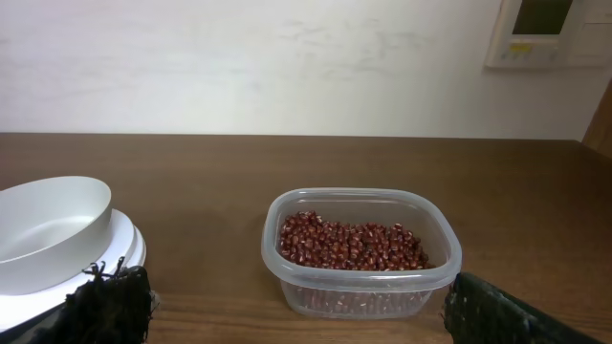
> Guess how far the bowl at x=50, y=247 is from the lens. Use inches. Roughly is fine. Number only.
9
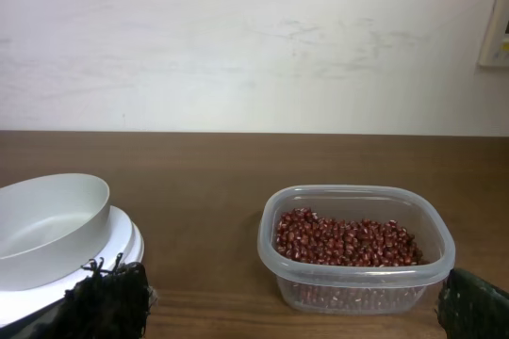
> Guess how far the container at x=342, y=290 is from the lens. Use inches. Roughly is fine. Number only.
9
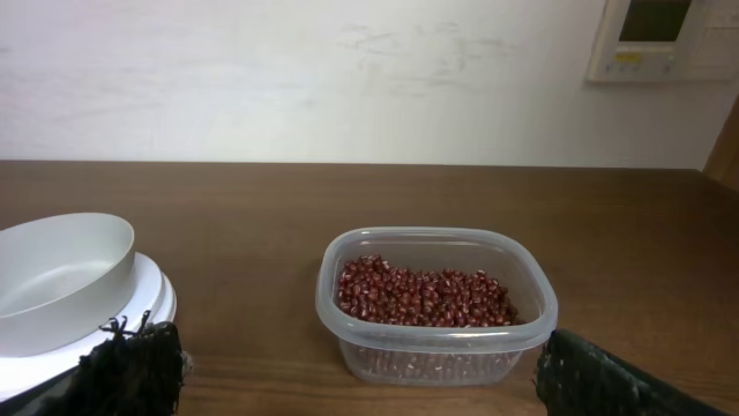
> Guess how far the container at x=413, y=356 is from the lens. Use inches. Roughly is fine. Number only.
9
